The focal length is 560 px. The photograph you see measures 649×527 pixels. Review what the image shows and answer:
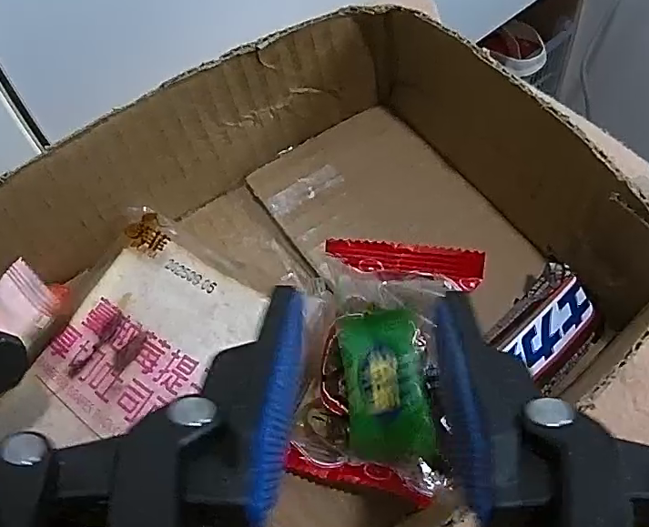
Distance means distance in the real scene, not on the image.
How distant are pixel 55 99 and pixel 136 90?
0.149 feet

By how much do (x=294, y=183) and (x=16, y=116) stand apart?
13.6 centimetres

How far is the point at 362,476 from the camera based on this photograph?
17.2cm

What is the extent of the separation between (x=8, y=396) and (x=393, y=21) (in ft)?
0.687

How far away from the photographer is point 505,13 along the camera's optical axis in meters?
0.469

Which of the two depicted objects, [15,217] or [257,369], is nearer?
[257,369]

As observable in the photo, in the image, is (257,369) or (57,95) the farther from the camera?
(57,95)

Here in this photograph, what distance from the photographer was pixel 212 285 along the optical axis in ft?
0.596

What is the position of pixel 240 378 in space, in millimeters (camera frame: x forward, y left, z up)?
(95, 14, -20)

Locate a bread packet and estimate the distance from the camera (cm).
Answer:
(148, 343), 17.6 cm

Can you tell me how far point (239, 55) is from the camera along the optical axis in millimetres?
208

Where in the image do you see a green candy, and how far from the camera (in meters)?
(388, 388), 0.160 meters

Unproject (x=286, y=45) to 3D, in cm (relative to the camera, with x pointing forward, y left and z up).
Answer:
(21.4, 1.6, 8.7)

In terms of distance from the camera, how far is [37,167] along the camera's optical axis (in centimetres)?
19.1

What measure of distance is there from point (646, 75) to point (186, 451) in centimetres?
74.3

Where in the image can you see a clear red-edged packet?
(405, 267)

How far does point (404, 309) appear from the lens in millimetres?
175

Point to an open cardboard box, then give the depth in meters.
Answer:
(267,96), 0.227 meters

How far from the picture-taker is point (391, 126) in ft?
0.827

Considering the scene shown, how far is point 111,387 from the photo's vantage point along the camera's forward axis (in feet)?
0.559
